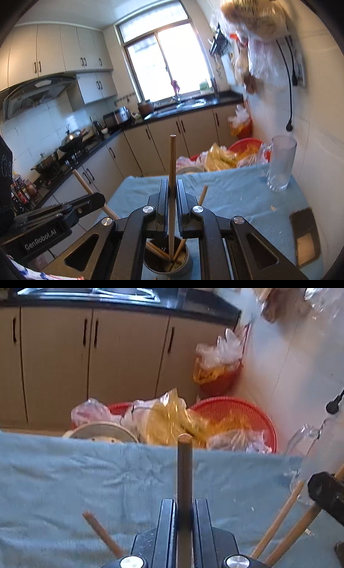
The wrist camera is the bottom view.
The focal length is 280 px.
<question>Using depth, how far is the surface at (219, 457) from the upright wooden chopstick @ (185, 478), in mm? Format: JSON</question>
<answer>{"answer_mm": 438}</answer>
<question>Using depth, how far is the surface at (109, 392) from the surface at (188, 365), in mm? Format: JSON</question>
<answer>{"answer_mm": 443}</answer>
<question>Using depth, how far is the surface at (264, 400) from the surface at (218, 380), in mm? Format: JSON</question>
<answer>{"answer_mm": 268}</answer>
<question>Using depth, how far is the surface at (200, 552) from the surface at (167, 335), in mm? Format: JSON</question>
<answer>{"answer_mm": 1341}</answer>
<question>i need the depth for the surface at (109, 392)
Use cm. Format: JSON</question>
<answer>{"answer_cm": 148.0}</answer>
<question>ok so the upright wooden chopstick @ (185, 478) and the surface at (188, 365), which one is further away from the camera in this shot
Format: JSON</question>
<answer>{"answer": "surface at (188, 365)"}</answer>
